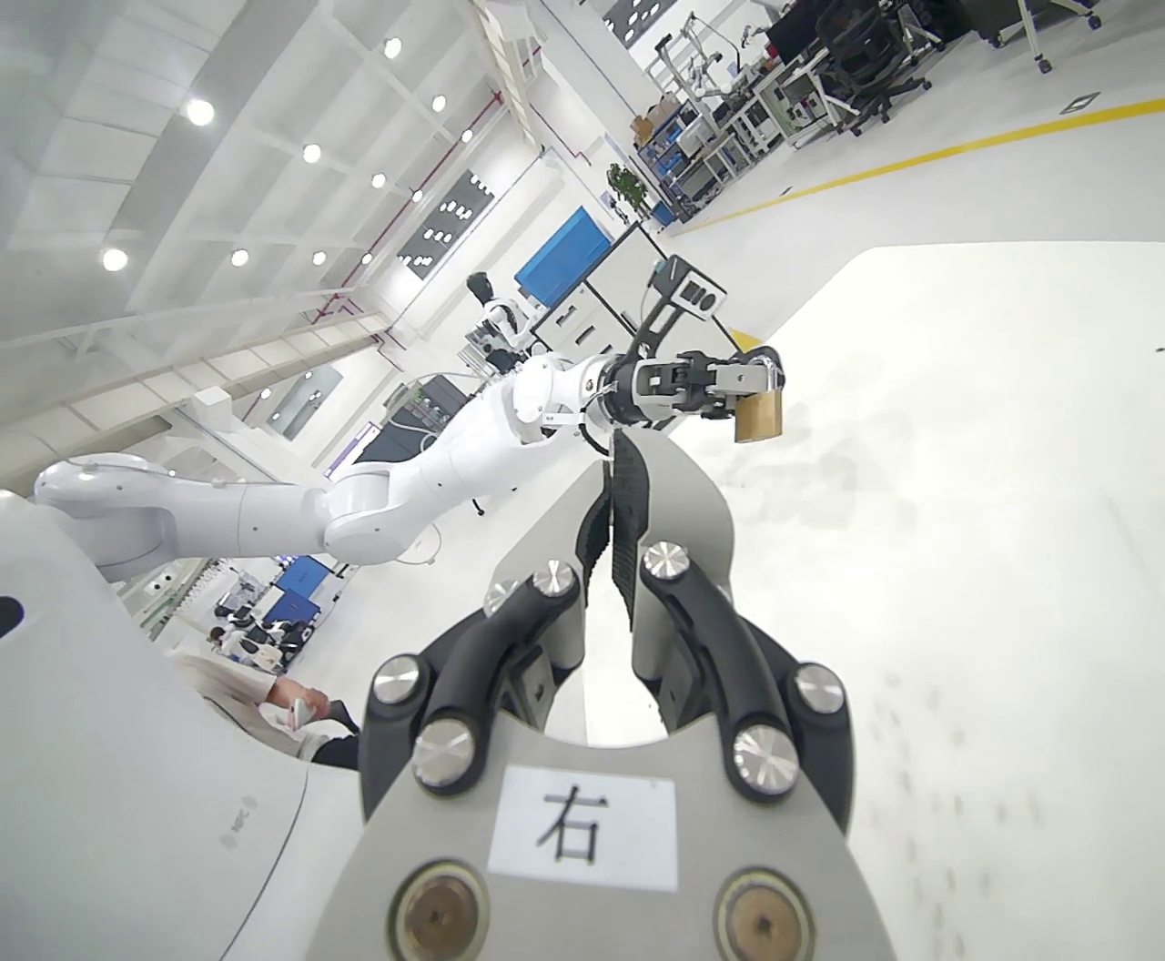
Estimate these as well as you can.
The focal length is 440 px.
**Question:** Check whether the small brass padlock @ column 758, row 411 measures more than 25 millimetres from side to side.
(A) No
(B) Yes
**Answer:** B

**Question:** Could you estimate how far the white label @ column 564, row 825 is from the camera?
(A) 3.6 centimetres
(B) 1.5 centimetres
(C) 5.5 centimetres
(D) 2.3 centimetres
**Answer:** C

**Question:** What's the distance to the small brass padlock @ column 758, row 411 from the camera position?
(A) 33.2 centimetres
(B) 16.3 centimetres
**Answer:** A

